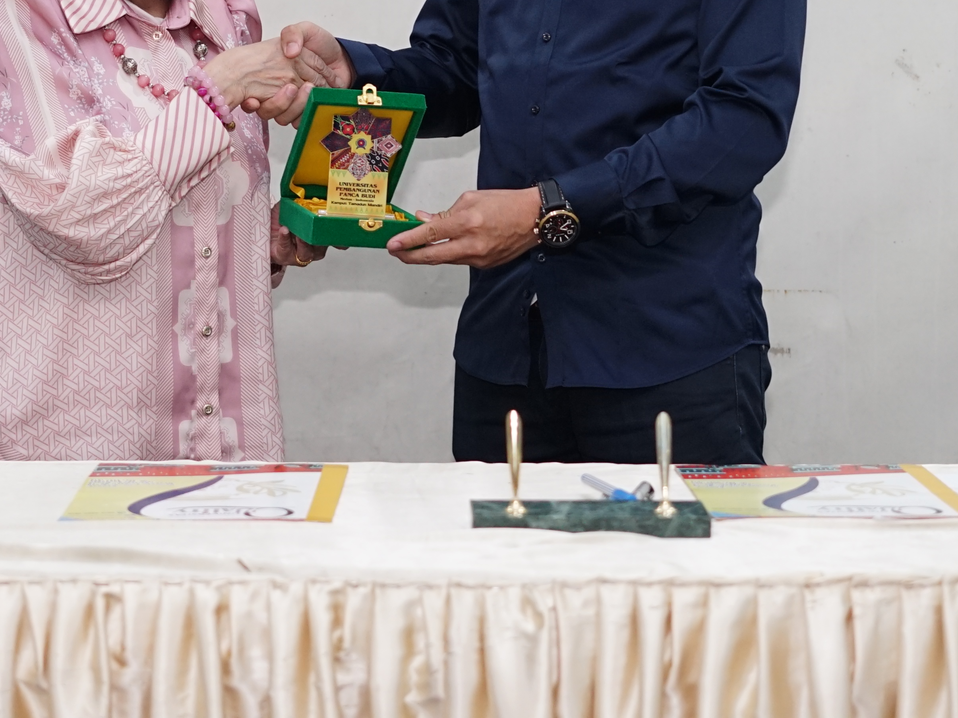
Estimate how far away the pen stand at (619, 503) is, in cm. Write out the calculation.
Opposite edges: (471, 509), (709, 513)
Actual span ≈ 21.1 cm
Span in the image = √((709 - 471)² + (513 - 509)²) = 238 px
Focal length ≈ 3310 px
Depth = focal length · actual span / span in the image = 3310 · 21.1 / 238 = 293.4 cm
